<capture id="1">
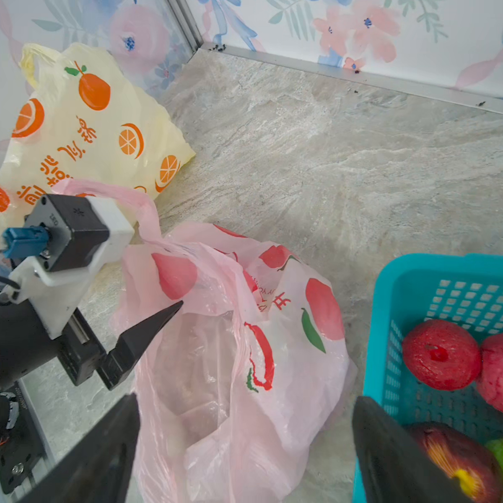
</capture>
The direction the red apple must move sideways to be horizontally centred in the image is left.
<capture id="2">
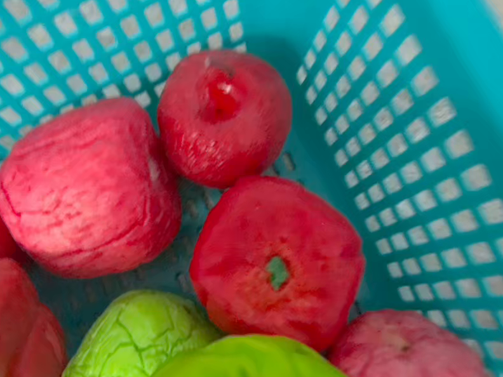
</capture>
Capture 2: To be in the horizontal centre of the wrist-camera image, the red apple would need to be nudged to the right.
